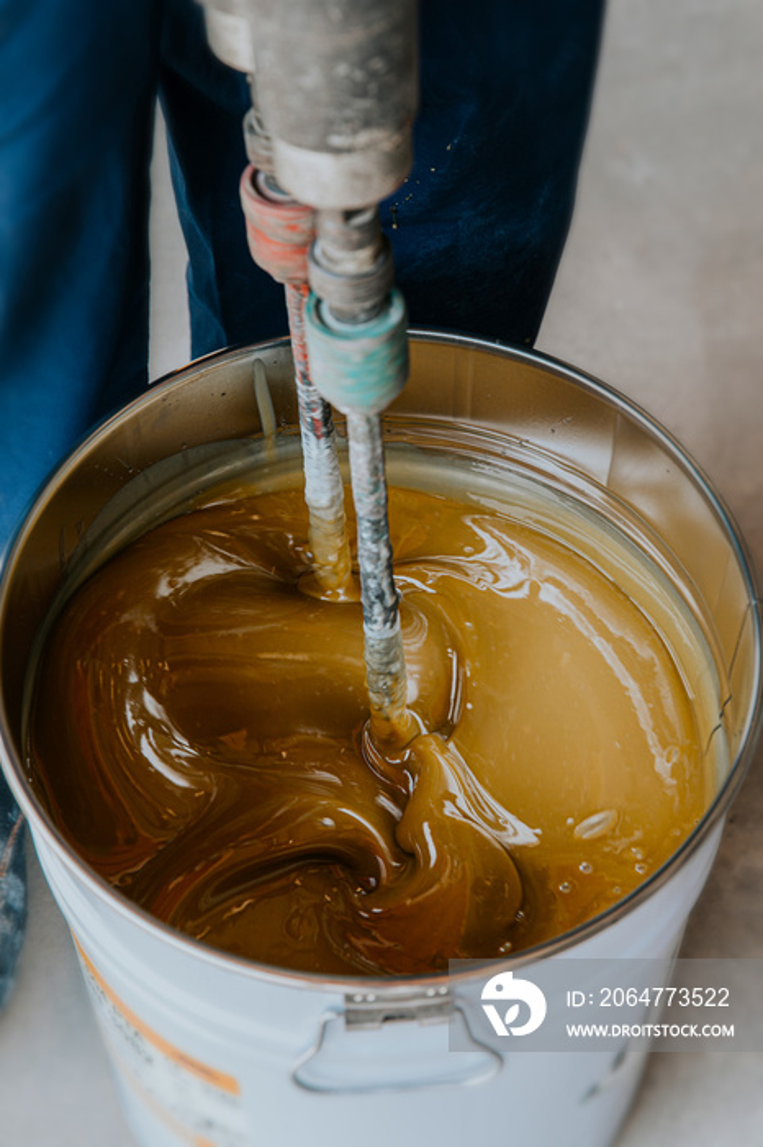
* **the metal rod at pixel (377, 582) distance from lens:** 87.1cm.
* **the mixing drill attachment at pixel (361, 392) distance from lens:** 74.6cm.
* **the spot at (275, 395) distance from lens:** 102.9cm.
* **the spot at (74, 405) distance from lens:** 104.2cm.
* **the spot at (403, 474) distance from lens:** 109.2cm.
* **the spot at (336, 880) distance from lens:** 94.0cm.
